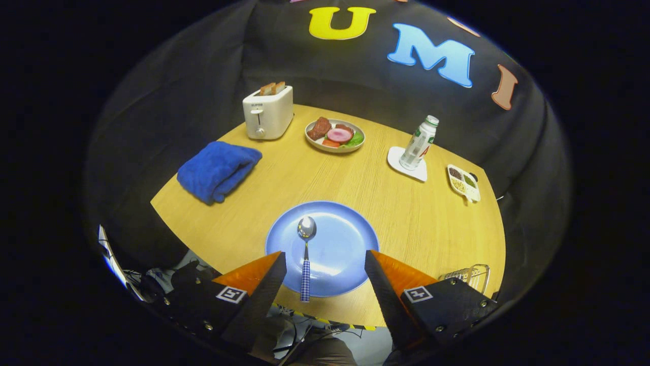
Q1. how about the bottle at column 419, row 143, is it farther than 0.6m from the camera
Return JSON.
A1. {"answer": false}

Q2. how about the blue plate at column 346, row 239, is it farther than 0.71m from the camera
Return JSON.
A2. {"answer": false}

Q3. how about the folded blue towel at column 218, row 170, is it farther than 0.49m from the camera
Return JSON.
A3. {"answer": false}

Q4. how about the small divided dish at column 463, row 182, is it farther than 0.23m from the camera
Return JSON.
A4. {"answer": true}

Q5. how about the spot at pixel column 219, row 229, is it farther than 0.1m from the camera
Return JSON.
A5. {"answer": true}

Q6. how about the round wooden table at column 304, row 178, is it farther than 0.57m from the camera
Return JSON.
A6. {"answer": false}

